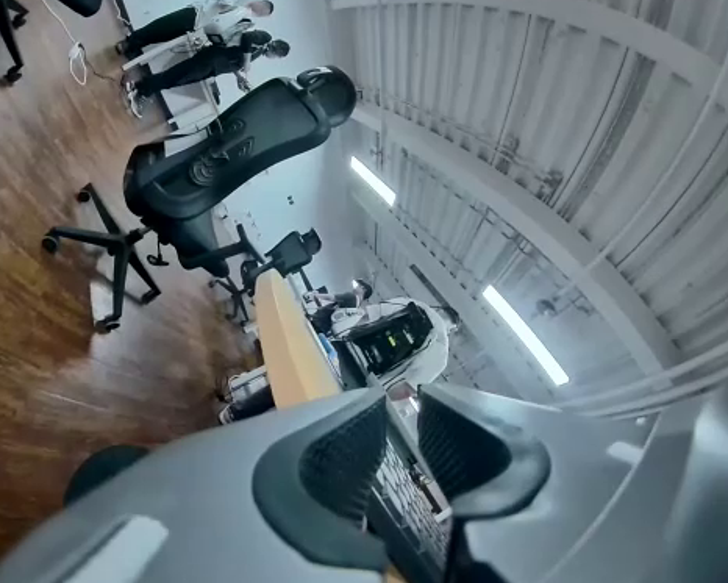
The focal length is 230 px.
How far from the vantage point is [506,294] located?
2.796 metres

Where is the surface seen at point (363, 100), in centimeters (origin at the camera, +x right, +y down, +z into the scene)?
(4.9, -312.8, 320.4)

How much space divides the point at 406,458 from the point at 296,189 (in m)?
4.414

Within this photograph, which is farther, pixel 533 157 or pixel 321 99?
pixel 533 157

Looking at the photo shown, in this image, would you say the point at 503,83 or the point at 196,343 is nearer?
the point at 196,343

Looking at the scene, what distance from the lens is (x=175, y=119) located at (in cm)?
215.7

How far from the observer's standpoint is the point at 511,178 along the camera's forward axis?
6.507 feet

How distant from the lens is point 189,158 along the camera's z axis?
0.569m

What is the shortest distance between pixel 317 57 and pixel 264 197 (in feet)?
8.209

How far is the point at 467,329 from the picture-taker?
3.679 m

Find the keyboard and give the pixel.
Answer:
(397, 497)

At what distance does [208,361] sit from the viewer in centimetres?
129.8

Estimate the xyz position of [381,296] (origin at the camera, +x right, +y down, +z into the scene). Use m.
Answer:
(0.366, 0.097, 4.776)

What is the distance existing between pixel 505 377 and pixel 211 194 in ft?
13.678

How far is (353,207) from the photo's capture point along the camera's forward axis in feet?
16.408

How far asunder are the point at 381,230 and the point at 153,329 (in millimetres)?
4218

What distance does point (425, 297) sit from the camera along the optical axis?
4389 mm
